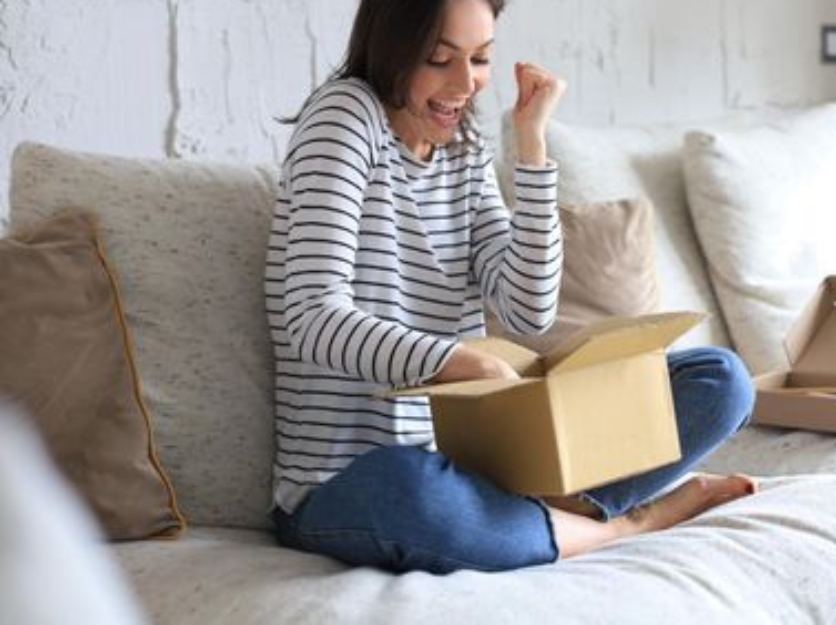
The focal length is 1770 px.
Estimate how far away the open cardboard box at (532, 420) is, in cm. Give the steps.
Edge pixels: (397, 392), (668, 354)
Real size: about 29.3 cm
Apparent size = sqrt((668 - 397)^2 + (392 - 354)^2) = 274 px
Depth = focal length * real size / apparent size = 1770 * 29.3 / 274 = 189.3 cm
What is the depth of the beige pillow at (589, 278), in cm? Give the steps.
Edge pixels: (491, 316), (639, 316)
Real size: about 21.4 cm
Apparent size = 639 - 491 = 148 px
Depth = focal length * real size / apparent size = 1770 * 21.4 / 148 = 255.9 cm
